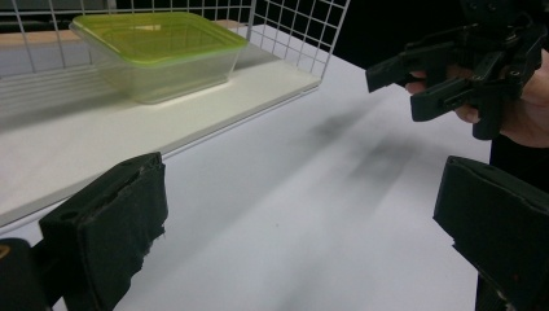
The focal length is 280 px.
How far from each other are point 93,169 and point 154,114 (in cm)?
8.3

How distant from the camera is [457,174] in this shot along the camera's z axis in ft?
0.27

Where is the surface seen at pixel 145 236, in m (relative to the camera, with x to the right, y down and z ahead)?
(-0.034, 0.022, 0.075)

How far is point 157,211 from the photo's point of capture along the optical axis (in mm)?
81

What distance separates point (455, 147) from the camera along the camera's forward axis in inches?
15.38

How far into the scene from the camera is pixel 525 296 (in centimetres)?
6.2

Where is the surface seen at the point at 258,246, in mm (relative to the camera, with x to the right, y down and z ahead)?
(-11, 64, 196)

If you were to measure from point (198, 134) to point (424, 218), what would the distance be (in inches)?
8.86

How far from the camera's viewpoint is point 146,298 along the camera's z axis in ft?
0.51

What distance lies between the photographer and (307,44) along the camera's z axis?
60.8cm

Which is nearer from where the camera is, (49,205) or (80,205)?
(80,205)

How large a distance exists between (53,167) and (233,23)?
1.717 feet

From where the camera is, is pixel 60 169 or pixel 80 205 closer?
pixel 80 205

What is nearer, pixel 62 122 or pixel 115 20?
pixel 62 122

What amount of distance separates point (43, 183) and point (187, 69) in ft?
0.52

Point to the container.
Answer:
(156, 48)

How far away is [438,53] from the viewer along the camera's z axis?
0.27m

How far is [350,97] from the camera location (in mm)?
436
